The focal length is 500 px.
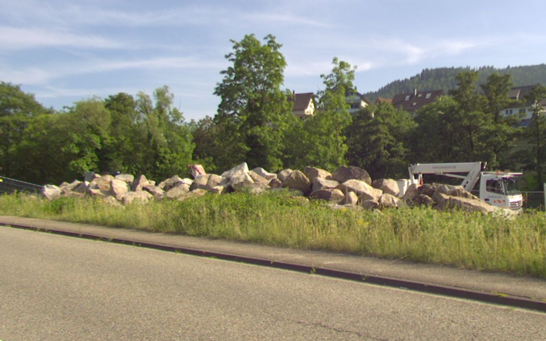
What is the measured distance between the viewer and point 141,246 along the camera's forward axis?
466 inches

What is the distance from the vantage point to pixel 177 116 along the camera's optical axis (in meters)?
55.1

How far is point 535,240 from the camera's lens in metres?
7.49

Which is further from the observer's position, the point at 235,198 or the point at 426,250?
the point at 235,198

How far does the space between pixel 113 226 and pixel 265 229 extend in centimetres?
629

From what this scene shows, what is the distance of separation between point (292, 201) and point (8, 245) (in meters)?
7.23

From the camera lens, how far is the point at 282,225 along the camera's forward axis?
37.6 ft

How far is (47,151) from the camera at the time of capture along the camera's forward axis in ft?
185

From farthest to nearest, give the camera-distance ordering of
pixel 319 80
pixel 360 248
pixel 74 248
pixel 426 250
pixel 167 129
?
pixel 167 129, pixel 319 80, pixel 74 248, pixel 360 248, pixel 426 250

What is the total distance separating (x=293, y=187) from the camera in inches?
644

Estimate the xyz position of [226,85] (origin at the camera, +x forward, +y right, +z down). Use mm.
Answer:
(43037, -3673, -6943)

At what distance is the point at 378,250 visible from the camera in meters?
8.80

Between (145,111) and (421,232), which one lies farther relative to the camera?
(145,111)

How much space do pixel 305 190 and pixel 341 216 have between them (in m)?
4.87

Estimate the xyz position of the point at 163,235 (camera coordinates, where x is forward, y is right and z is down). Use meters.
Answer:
(13.82, -2.81, 1.66)

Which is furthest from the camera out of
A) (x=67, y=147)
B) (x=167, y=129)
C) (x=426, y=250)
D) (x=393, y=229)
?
(x=167, y=129)

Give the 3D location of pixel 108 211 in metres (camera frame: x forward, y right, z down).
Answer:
(19.49, -5.93, 1.48)

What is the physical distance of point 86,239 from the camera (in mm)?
13916

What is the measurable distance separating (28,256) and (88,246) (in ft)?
5.56

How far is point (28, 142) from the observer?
65.9m

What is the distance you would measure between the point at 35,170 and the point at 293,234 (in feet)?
176

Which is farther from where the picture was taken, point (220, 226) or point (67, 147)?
point (67, 147)

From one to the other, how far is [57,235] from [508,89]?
231 ft
